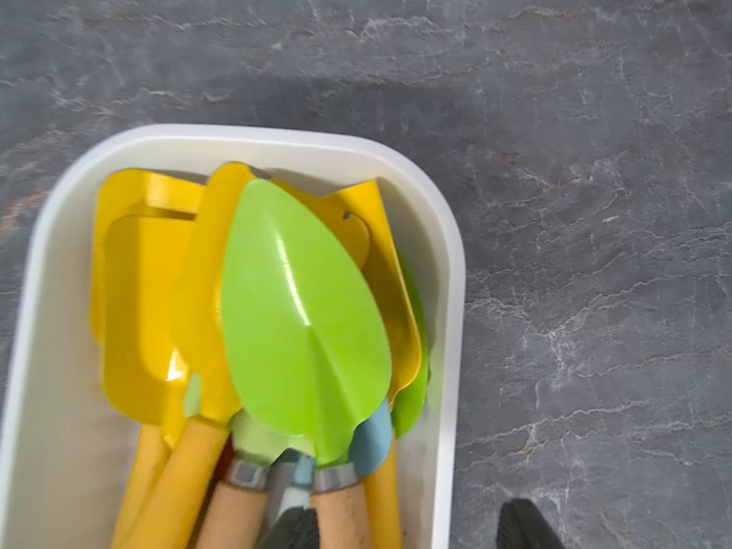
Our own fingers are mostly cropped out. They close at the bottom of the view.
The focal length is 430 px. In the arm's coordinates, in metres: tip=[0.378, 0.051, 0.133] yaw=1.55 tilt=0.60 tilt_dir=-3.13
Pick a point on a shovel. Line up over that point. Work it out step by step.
Shovel: pixel (302, 320)
Spot straight below the gripper: (413, 442)
Offset right in the image: about -0.040 m
Offset up in the image: about 0.049 m
Image right, in the arm's axes = (cos(yaw), sin(yaw)) = (cos(1.55), sin(1.55)) = (0.021, 1.000)
Image up, in the arm's axes = (-sin(yaw), cos(yaw)) = (-1.000, 0.021)
Move = offset right * image right + offset up * image up = -0.040 * (0.021, 1.000) + 0.049 * (-1.000, 0.021) = (-0.050, -0.039) m
New position = tip + move = (0.378, 0.051) + (-0.050, -0.039) = (0.328, 0.012) m
Length of the move = sqrt((-0.050)^2 + (-0.039)^2) = 0.063 m
Already lined up (within 0.02 m)? 0.063 >= 0.02, so no
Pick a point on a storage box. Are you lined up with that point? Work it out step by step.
Storage box: pixel (65, 441)
Spot straight below the gripper: (413, 442)
Offset right in the image: about -0.140 m
Offset up in the image: about 0.004 m
Image right, in the arm's axes = (cos(yaw), sin(yaw)) = (cos(1.55), sin(1.55)) = (0.021, 1.000)
Image up, in the arm's axes = (-sin(yaw), cos(yaw)) = (-1.000, 0.021)
Move = offset right * image right + offset up * image up = -0.140 * (0.021, 1.000) + 0.004 * (-1.000, 0.021) = (-0.007, -0.140) m
New position = tip + move = (0.378, 0.051) + (-0.007, -0.140) = (0.371, -0.089) m
Length of the move = sqrt((-0.007)^2 + (-0.140)^2) = 0.140 m
Lined up (within 0.02 m)? 0.140 >= 0.02, so no
